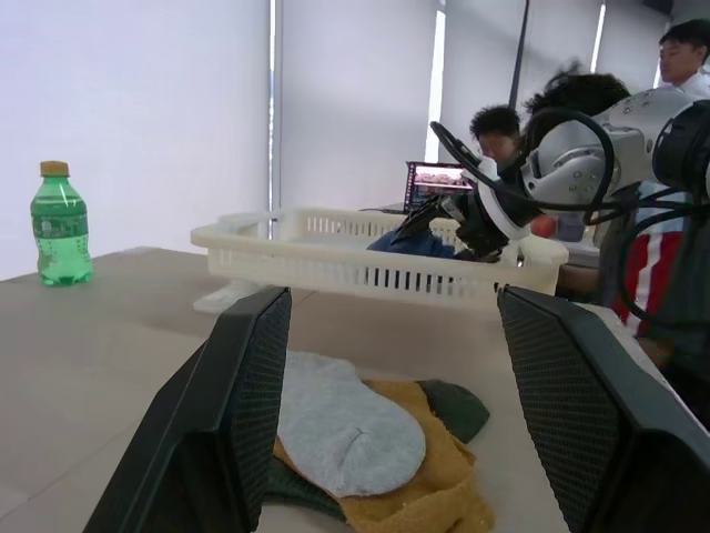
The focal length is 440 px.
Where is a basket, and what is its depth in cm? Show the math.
Pixel: (367, 260)
Endpoints: (193, 230), (555, 281)
Apparent size = √((555 - 193)² + (281 - 230)²) = 366 px
True size ≈ 38.1 cm
Distance = focal length × true size / apparent size = 440 × 38.1 / 366 = 45.8 cm
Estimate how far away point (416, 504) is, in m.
0.224
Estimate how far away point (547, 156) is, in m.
0.357
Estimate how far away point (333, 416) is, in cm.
30.0
